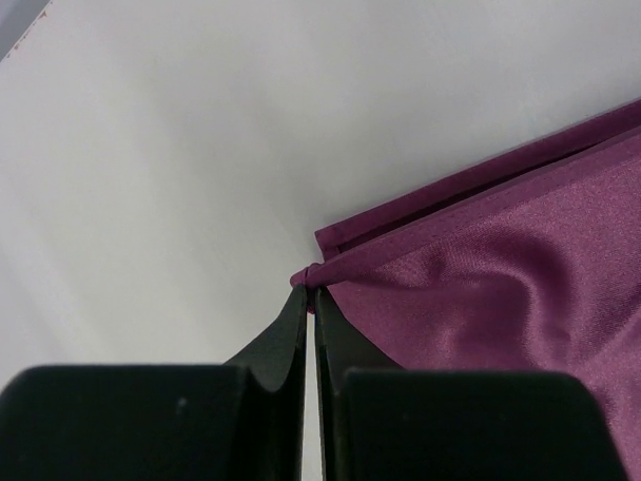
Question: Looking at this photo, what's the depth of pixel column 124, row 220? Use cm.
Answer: 20.9 cm or so.

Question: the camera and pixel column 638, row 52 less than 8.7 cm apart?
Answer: no

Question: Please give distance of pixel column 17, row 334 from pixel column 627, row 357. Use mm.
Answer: The distance is about 326 mm.

